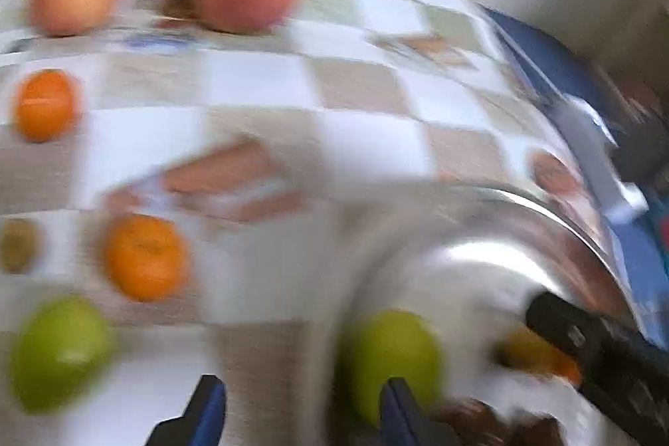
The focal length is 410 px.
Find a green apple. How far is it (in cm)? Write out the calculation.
Pixel: (392, 359)
Edges: (346, 378), (441, 348)
Size in the image = sqrt((441 - 346)^2 + (378 - 348)^2) = 100 px
Actual size: about 4.1 cm
Depth = focal length * actual size / size in the image = 410 * 4.1 / 100 = 16.8 cm
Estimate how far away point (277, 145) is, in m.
0.215
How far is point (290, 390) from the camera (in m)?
0.175
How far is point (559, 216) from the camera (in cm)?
21.2
